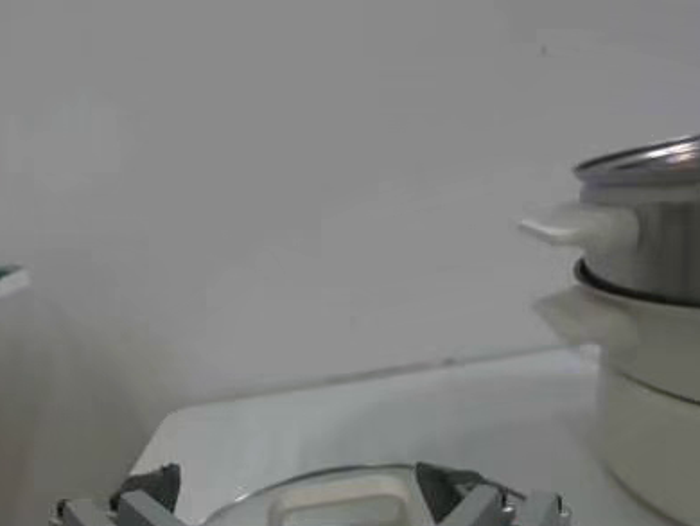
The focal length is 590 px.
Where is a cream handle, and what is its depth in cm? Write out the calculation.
Position in the image: (593, 228)
Endpoints: (521, 220), (637, 233)
Size in the image = √((637 - 521)² + (233 - 220)²) = 117 px
Real size ≈ 7.2 cm
Depth = focal length · real size / size in the image = 590 · 7.2 / 117 = 36.3 cm
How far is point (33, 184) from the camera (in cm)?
69.0
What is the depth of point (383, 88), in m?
0.631
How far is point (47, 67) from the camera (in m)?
0.654
